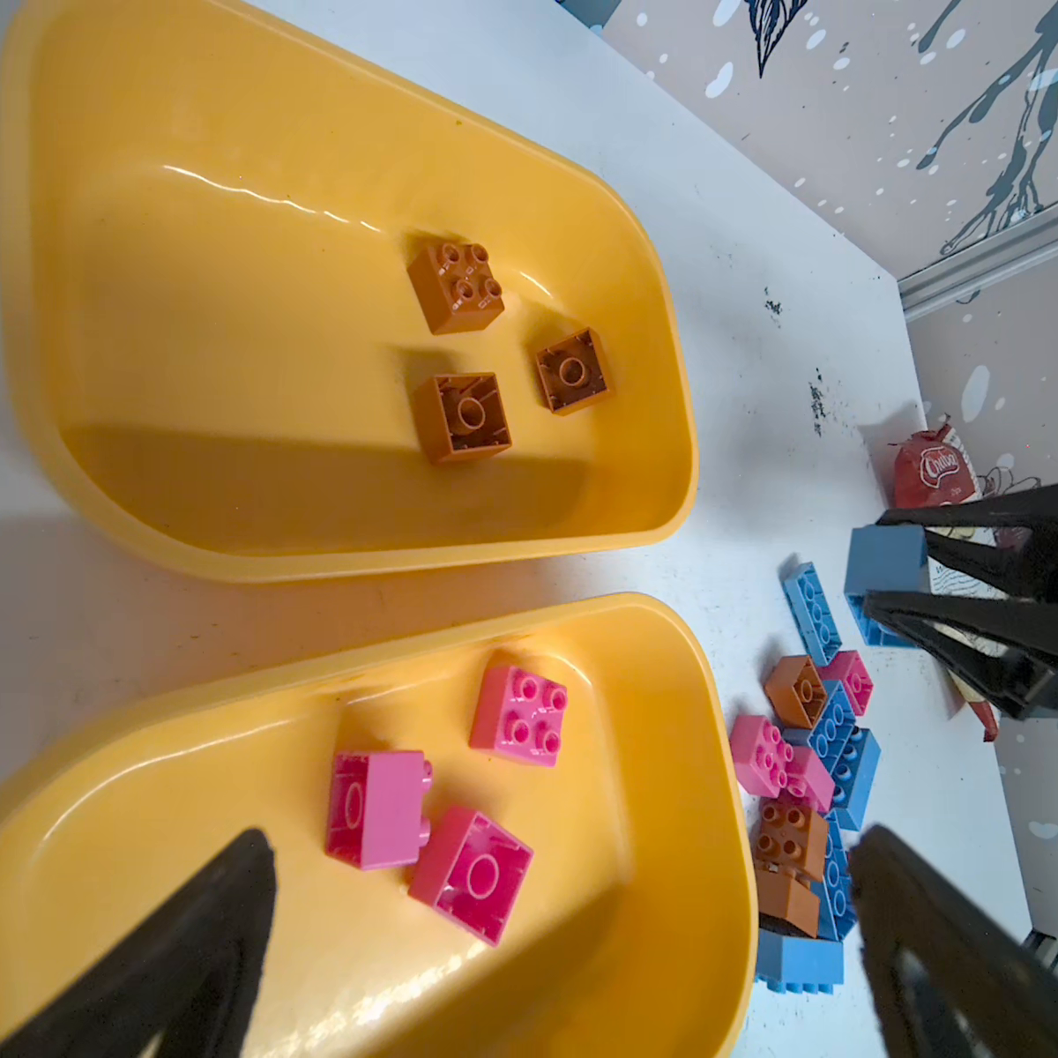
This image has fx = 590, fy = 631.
Q: If the blue lego at pixel <890, 548> were stacked directly on top of the small brown lego at pixel <455, 284>, which way would the blue lego at pixel <890, 548> have to shift sideways in the image: left or right?
A) left
B) right
A: A) left
Q: An arrow in the image starts at the small brown lego at pixel <455, 284> and ends at the blue lego at pixel <890, 548>. Ignoring vertical movement, which way does it point, right or left?
A) right
B) left
A: A) right
